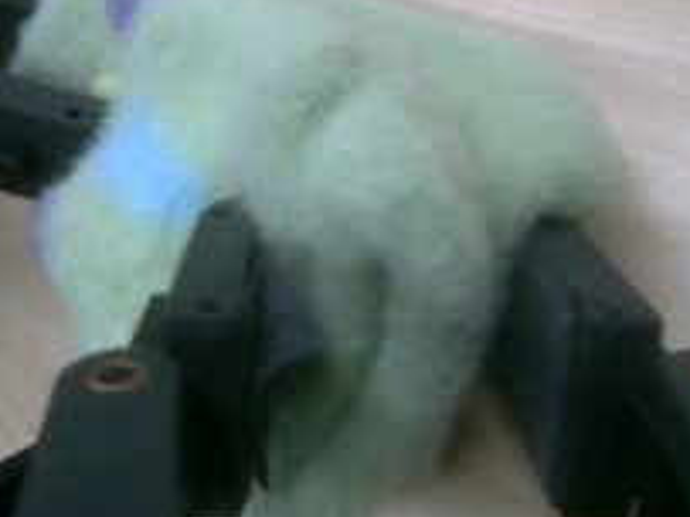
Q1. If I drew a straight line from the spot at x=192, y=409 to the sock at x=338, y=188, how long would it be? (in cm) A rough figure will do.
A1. 3 cm.

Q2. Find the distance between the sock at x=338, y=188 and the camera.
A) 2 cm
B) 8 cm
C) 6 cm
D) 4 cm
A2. B)

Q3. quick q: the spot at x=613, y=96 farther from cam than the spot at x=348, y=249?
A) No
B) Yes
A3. B)

